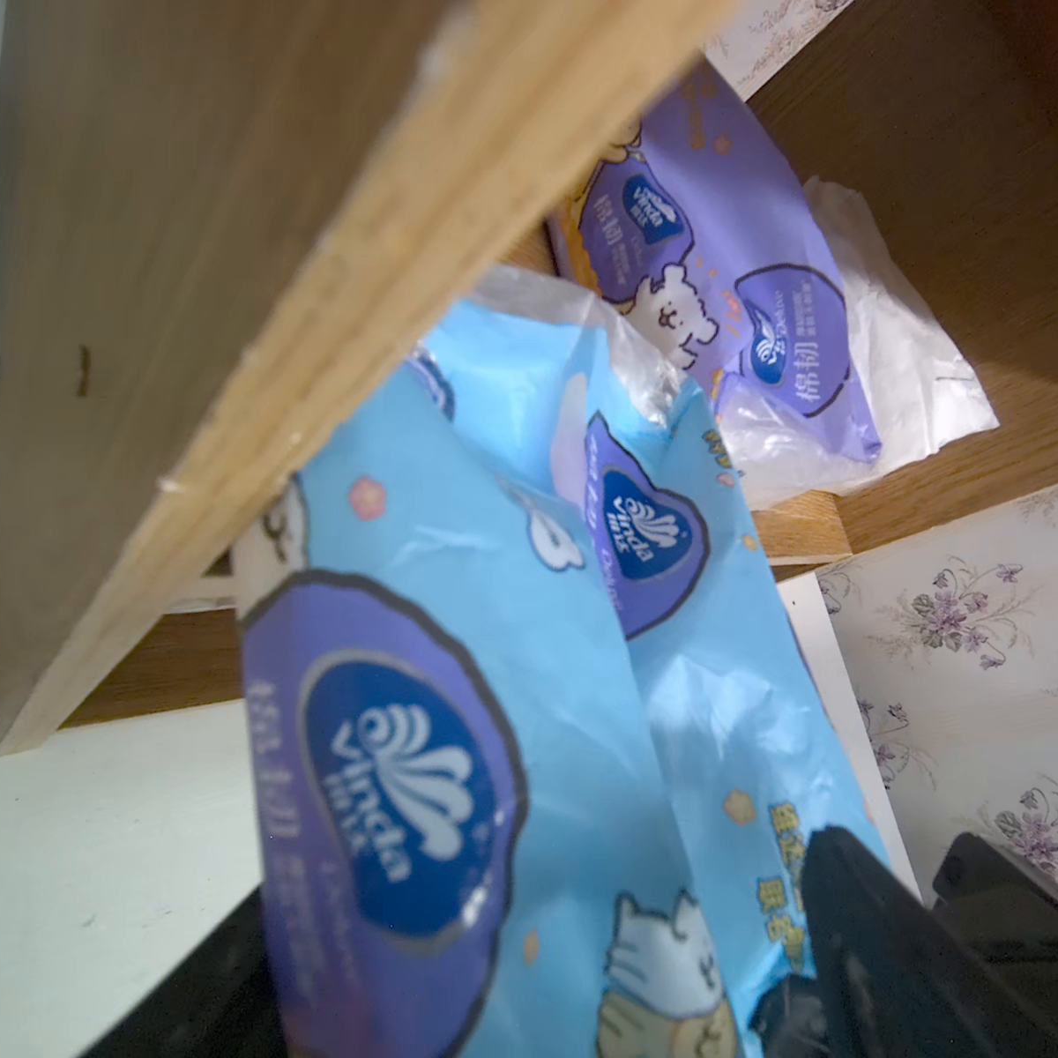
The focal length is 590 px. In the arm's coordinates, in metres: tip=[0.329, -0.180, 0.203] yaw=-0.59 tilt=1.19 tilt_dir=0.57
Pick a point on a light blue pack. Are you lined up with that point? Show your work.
Light blue pack: at (549, 762)
Going straight down, the gripper lands at: (200, 888)
Error right in the picture ~ -0.026 m, ignoring height (the point only appears right of the landing spot because of the viewpoint)
Error up in the picture ~ 0.008 m
Picture right, in the arm's axes = (cos(yaw), sin(yaw)) = (cos(-0.59), sin(-0.59)) = (0.831, -0.556)
Picture up, in the arm's axes = (-sin(yaw), cos(yaw)) = (0.556, 0.831)
Move = error right * picture right + error up * picture up = -0.026 * (0.831, -0.556) + 0.008 * (0.556, 0.831) = (-0.017, 0.021) m
Target = tip + move = (0.329, -0.180) + (-0.017, 0.021) = (0.312, -0.159) m
Distance to move = sqrt((-0.017)**2 + 0.021**2) = 0.027 m
Lined up (within 0.02 m)? 0.027 >= 0.02, so no
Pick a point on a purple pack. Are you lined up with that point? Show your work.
Purple pack: at (684, 229)
Going straight down, the gripper lands at: (200, 888)
Error right in the picture ~ 0.017 m
Error up in the picture ~ 0.146 m
Picture right, in the arm's axes = (cos(yaw), sin(yaw)) = (cos(-0.59), sin(-0.59)) = (0.831, -0.556)
Picture up, in the arm's axes = (-sin(yaw), cos(yaw)) = (0.556, 0.831)
Move = error right * picture right + error up * picture up = 0.017 * (0.831, -0.556) + 0.146 * (0.556, 0.831) = (0.095, 0.112) m
Target = tip + move = (0.329, -0.180) + (0.095, 0.112) = (0.424, -0.068) m
Distance to move = sqrt(0.095**2 + 0.112**2) = 0.147 m
Lined up (within 0.02 m)? 0.147 >= 0.02, so no
